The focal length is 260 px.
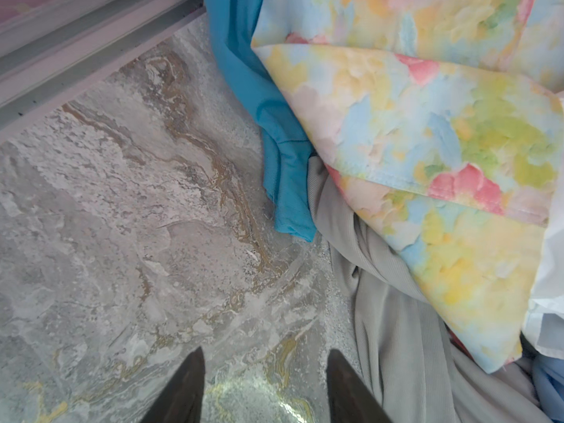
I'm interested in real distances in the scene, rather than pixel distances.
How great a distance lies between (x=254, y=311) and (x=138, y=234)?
0.083m

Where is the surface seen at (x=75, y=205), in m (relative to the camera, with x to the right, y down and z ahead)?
(-0.105, -0.003, 0.129)

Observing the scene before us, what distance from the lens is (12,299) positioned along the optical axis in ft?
0.373

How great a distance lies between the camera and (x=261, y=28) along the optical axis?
14.8 centimetres

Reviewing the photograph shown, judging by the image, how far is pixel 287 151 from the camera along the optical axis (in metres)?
0.174

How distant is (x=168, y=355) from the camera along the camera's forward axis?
0.143m

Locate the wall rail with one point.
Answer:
(13, 83)

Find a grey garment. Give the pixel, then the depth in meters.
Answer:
(401, 349), 0.190 meters

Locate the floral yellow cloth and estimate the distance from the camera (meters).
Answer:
[443,144], 0.146 meters

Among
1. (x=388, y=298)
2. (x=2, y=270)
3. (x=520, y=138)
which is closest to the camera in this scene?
(x=2, y=270)

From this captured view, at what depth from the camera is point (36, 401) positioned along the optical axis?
0.115 metres

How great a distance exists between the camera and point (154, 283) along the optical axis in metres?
0.143

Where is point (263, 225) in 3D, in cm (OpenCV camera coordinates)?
(-1.3, 0.9, 17.9)

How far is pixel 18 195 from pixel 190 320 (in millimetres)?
103

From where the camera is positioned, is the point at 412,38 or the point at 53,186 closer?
the point at 53,186

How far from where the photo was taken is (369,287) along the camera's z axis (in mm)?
195

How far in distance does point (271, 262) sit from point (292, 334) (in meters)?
0.048

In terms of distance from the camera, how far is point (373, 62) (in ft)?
0.462

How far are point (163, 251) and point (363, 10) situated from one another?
16.7cm

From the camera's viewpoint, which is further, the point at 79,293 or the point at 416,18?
the point at 416,18
